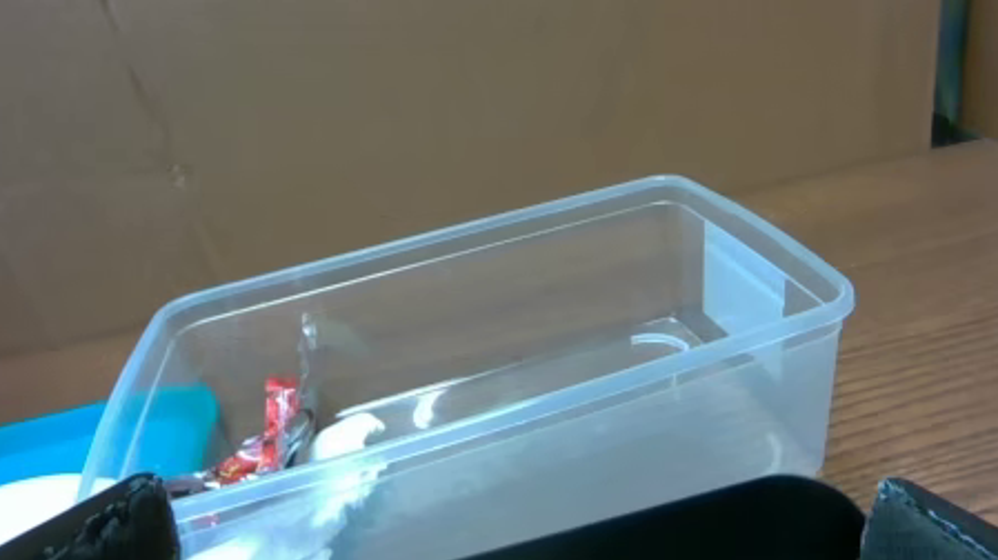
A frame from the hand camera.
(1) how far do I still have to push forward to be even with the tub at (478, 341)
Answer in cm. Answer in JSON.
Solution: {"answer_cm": 32}
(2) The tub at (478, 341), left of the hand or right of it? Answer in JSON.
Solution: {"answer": "left"}
